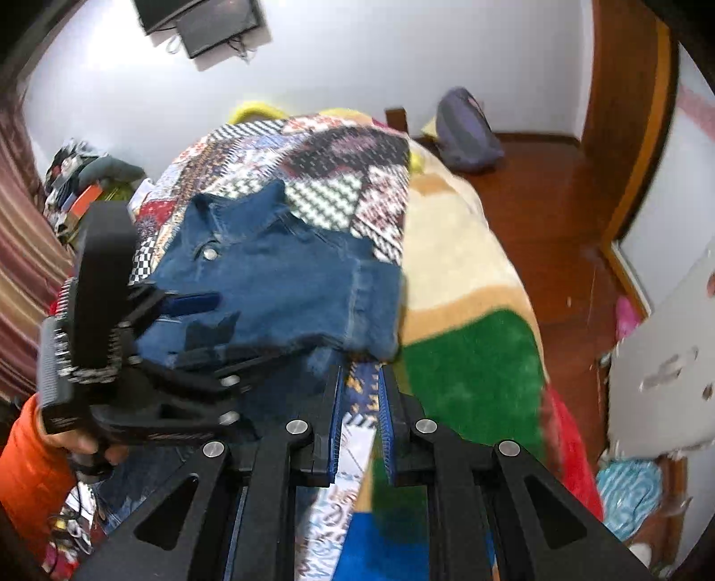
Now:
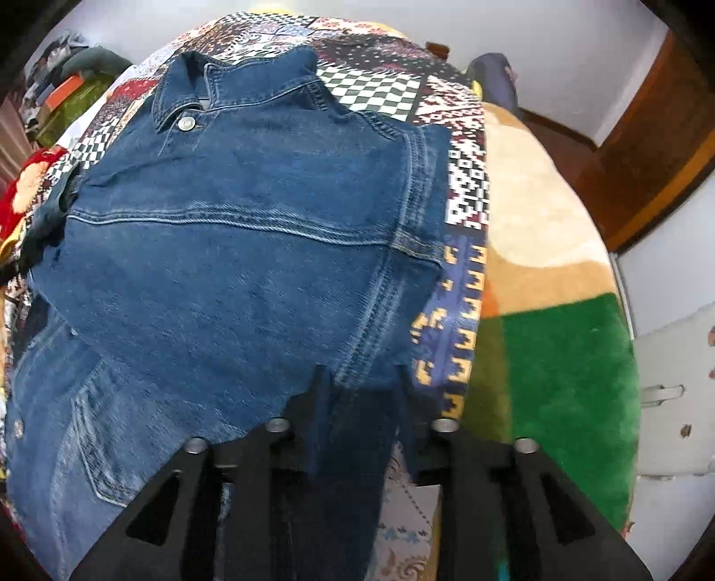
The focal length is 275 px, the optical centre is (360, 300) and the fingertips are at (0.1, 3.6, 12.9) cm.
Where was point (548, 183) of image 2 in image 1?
[456, 235]
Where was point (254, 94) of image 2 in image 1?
[248, 228]
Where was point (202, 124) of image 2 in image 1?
[221, 254]
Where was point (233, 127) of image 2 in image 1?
[240, 255]
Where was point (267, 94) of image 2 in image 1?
[256, 227]
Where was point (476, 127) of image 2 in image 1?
[398, 211]
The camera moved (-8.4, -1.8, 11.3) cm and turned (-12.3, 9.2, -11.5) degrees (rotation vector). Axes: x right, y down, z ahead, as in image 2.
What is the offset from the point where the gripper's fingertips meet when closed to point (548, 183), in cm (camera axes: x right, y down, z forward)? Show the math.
Same point in image 1: (456, 235)
Lens distortion: too large to triangulate
Estimated depth ≈ 18.5 cm
Right of the camera ≈ 16.7 cm
Down from the camera ≈ -10.4 cm
Offset = (right, down, depth) − fingertips = (16.7, -10.4, 18.5) − (0.1, 3.6, 12.9) = (16.6, -14.0, 5.6) cm
If I closed now, would that point be between the fingertips? no
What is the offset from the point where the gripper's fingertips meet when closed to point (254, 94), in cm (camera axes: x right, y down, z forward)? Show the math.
Same point in image 1: (248, 228)
Lens distortion: too large to triangulate
Estimated depth ≈ 19.1 cm
Right of the camera ≈ -10.0 cm
Down from the camera ≈ -19.5 cm
Offset = (right, down, depth) − fingertips = (-10.0, -19.5, 19.1) − (0.1, 3.6, 12.9) = (-10.1, -23.1, 6.2) cm
If I closed now, would that point be between the fingertips? no
